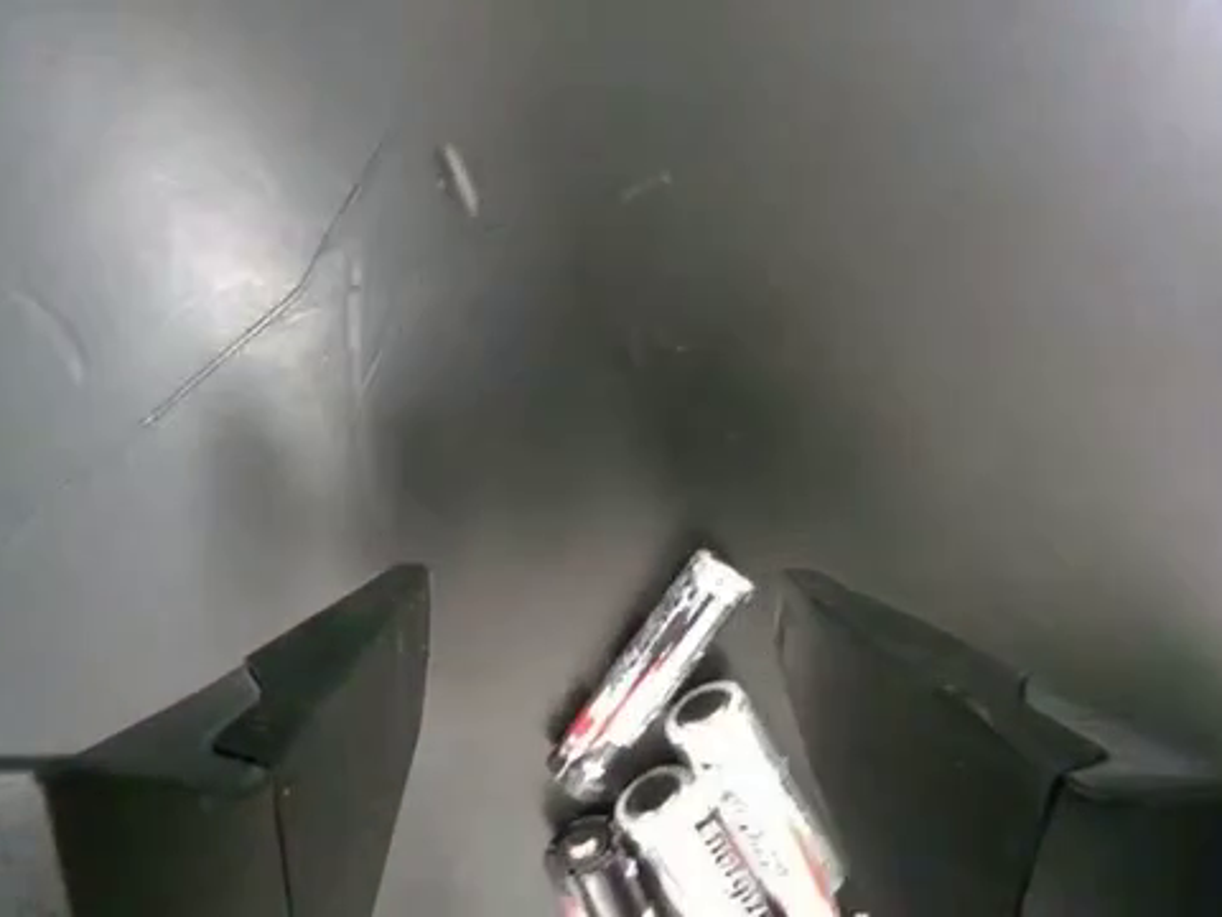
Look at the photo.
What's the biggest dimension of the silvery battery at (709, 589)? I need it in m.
roughly 0.046 meters

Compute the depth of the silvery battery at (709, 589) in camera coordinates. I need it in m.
roughly 0.127 meters

